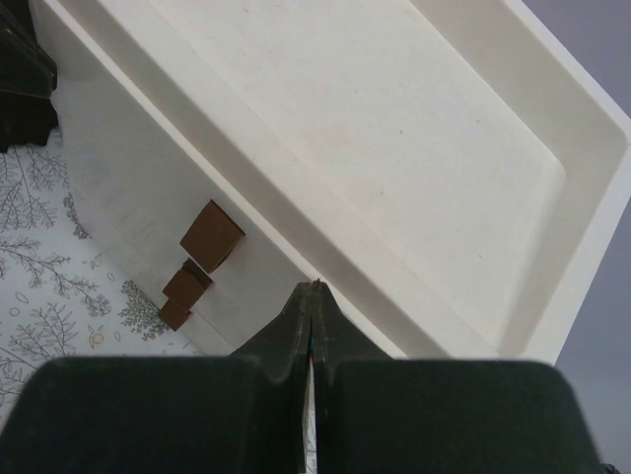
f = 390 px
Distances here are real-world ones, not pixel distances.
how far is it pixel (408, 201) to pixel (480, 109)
I'd say 101 millimetres.
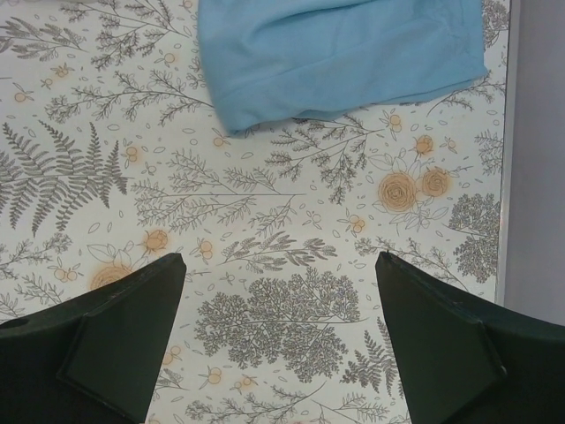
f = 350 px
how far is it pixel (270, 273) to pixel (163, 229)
I'd say 106 millimetres.
